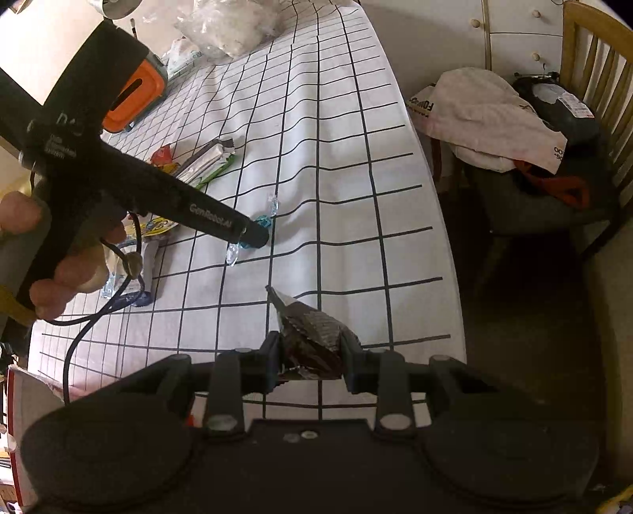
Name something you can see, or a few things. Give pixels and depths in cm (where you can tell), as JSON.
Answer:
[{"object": "dark brown crinkled snack wrapper", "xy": [313, 336], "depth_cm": 12.3}, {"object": "clear plastic bag", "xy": [230, 19]}, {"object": "candy", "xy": [264, 221]}, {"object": "orange box", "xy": [134, 98], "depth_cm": 49.0}]

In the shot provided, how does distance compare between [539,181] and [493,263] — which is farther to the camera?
[493,263]

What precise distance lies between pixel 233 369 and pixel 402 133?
0.793 feet

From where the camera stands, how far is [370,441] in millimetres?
51

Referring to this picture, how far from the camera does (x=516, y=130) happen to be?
17.75 inches

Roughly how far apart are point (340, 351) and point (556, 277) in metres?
0.841

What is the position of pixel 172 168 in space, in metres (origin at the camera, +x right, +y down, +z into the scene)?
(-0.176, -0.128, 0.333)

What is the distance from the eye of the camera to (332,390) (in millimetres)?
177

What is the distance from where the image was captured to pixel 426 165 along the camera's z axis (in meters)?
0.215

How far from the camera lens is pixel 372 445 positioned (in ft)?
0.164

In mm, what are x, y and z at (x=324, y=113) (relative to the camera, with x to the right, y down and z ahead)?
(16, -167, 287)

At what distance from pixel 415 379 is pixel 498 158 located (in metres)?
0.584

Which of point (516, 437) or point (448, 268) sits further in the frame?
point (448, 268)

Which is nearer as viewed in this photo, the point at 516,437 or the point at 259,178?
the point at 516,437

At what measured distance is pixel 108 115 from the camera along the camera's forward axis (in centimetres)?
48.5

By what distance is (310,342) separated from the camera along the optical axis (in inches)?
4.77

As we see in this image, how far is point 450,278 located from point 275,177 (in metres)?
0.184

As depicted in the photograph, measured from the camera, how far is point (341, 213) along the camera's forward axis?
228 millimetres
